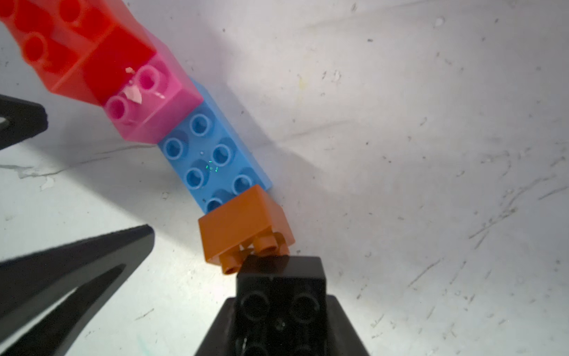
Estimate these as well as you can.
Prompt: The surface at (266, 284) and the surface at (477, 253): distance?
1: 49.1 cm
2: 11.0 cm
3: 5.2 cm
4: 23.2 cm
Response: 2

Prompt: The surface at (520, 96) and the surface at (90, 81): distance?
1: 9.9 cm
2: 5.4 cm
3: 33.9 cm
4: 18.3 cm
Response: 4

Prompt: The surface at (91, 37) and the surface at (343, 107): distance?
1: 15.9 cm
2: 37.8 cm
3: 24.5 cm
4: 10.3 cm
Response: 4

